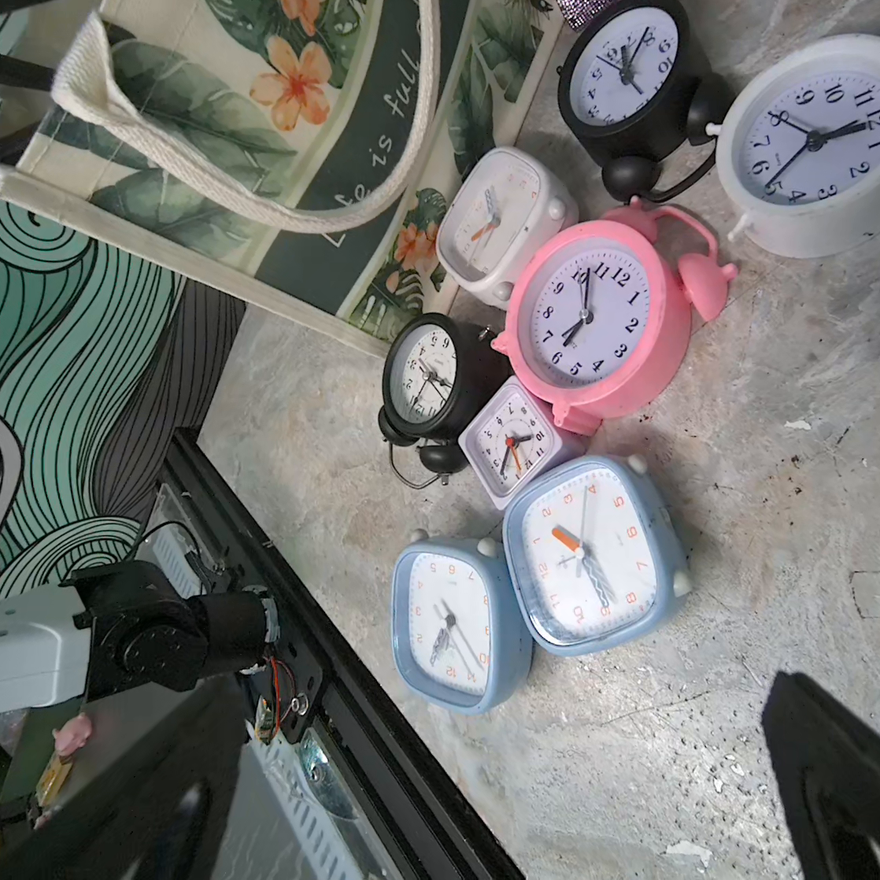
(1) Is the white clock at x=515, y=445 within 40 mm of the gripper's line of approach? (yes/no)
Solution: No
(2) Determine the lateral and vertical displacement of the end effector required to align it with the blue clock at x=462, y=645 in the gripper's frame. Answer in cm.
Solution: Left: 2.1 cm, then down: 18.3 cm
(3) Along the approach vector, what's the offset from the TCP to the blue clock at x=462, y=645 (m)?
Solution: 0.167 m
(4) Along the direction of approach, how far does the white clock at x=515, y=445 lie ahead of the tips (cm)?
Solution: 22.9 cm
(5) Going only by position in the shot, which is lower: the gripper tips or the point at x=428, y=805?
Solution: The point at x=428, y=805
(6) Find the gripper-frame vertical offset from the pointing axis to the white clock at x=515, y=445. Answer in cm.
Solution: Down: 8.6 cm
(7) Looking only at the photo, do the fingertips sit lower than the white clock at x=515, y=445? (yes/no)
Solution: Yes
